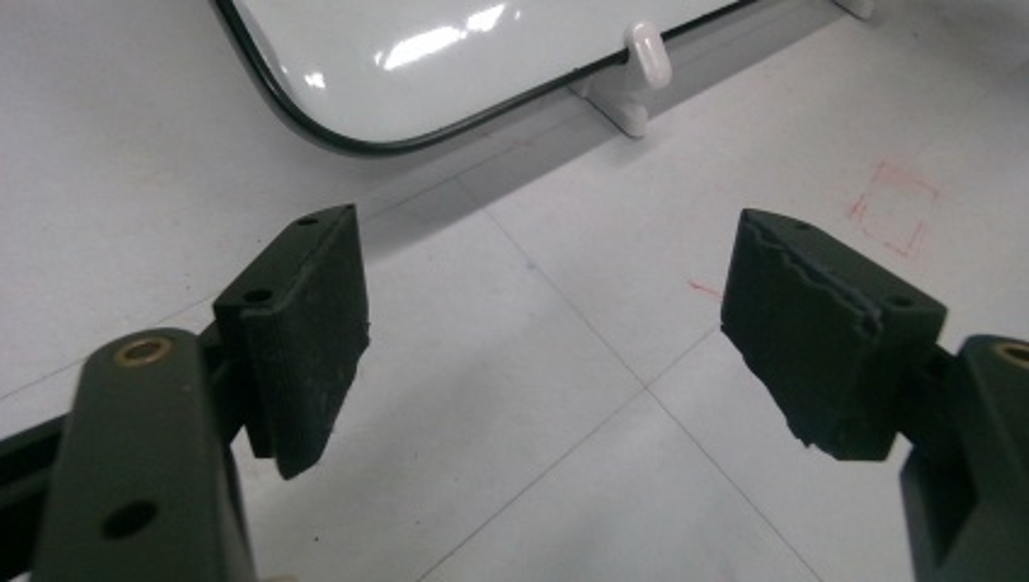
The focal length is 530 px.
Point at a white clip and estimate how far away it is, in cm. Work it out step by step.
Pixel: (615, 88)
Edge pixels: (604, 116), (662, 44)
Apparent size = √((662 − 604)² + (116 − 44)²) = 92 px
Actual size ≈ 3.3 cm
Depth = focal length × actual size / apparent size = 530 × 3.3 / 92 = 19.0 cm
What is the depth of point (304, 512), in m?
0.121
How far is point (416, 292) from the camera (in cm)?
15.4
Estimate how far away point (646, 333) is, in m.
0.158
